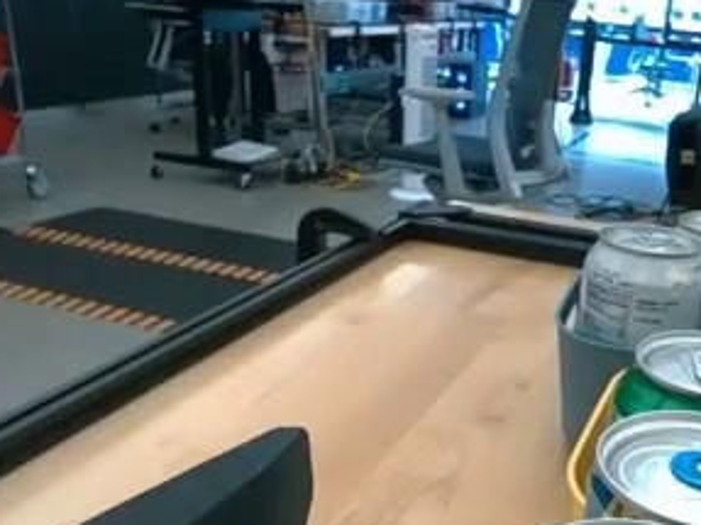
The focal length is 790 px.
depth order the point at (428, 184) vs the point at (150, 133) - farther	The point at (150, 133).
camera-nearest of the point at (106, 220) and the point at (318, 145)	The point at (106, 220).
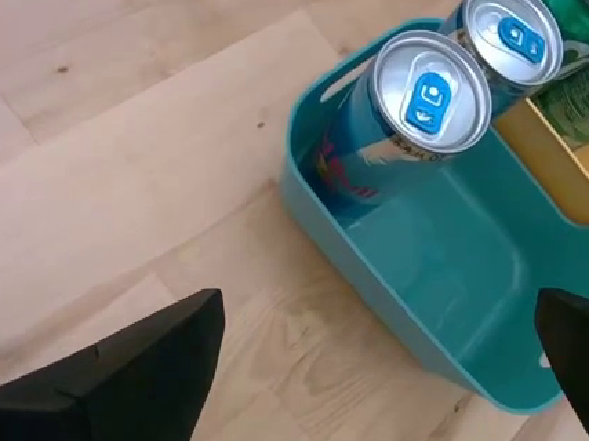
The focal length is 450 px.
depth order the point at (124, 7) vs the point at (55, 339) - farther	The point at (124, 7).
